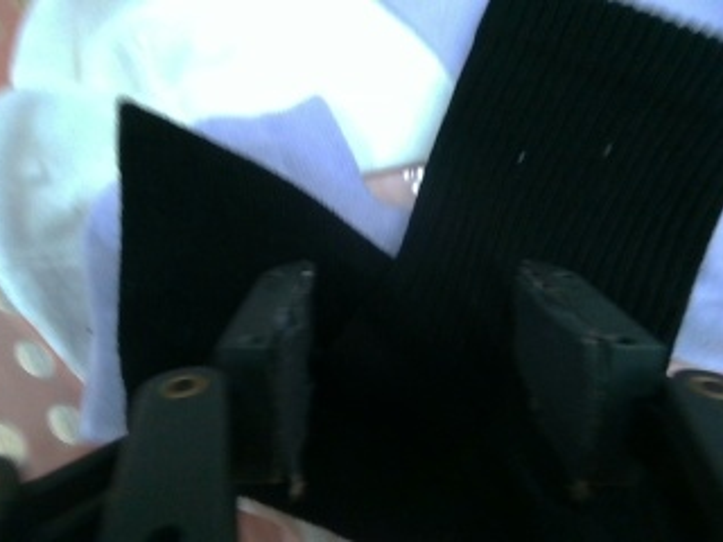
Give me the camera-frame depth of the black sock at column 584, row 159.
About 11.9 centimeters

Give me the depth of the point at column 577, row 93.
About 12.1 centimeters

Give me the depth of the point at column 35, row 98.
About 11.8 centimeters

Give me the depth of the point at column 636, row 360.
About 6.6 centimeters

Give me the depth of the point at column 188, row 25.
About 13.8 centimeters

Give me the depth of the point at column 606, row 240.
About 11.3 centimeters

